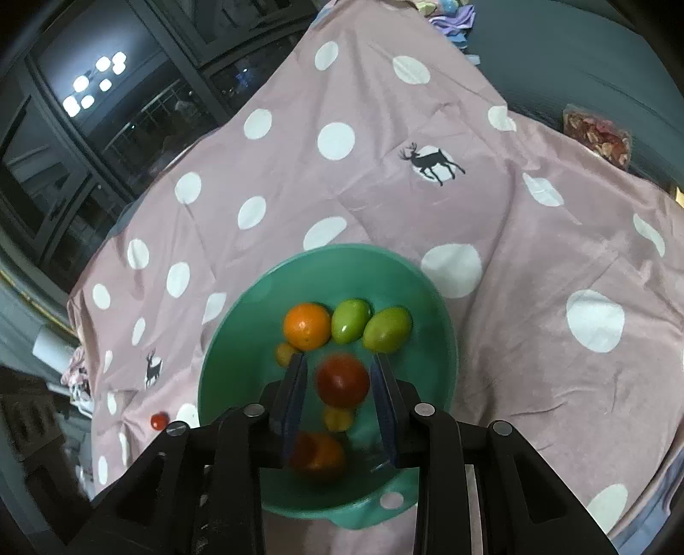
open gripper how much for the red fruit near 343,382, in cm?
2.3 centimetres.
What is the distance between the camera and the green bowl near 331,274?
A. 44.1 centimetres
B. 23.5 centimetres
B
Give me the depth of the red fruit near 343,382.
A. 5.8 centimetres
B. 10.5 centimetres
B
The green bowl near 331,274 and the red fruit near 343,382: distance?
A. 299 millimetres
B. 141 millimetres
B
